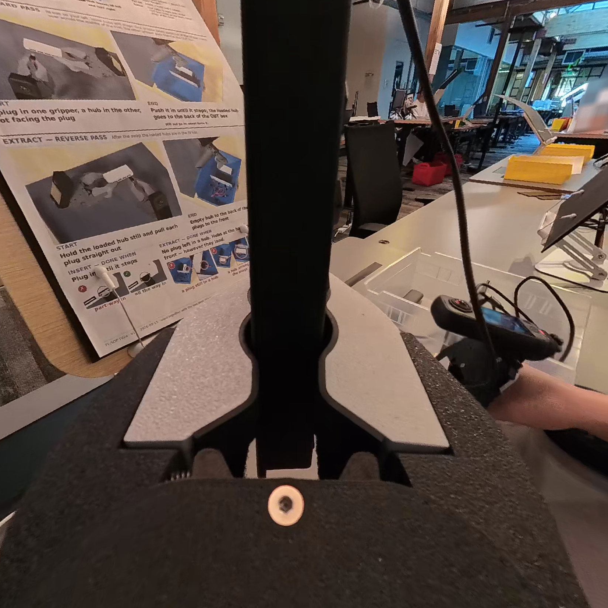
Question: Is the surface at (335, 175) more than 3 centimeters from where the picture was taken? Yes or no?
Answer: Yes.

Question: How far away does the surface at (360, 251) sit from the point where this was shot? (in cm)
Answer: Approx. 86.4 centimeters.

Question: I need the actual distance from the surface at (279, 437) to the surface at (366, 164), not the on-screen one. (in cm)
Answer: Approx. 150.2 centimeters.

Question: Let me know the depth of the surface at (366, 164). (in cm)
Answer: Approx. 139.4 centimeters.

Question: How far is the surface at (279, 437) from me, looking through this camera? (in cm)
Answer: Approx. 10.3 centimeters.

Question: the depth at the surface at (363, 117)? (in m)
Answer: Approx. 3.116 meters.

